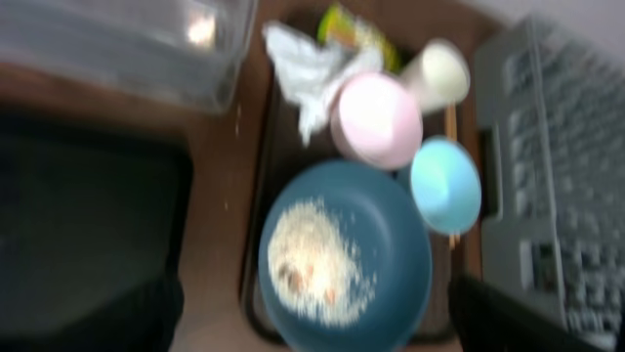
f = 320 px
Should the robot shift its gripper right or left to make more space between the gripper and the pink bowl at [376, 126]?

left

Picture-wise, does getting the cup at [435, 77] to the light-blue bowl at [445, 186] require moving it down or up?

down

Spatially speaking, is the gripper on the right-hand side of the cup at [435, 77]? Yes or no?

no

Would advancing the gripper 700 mm along its pointing direction leave the fingertips short of the point level with the cup at [435, 77]? Yes or no?

no

In camera terms, the target is the light-blue bowl at [445, 186]: what left/right, up/down and forward/back move should the pink bowl at [376, 126] make to get there? Answer in millimeters.

104 mm right, 82 mm down, 21 mm forward

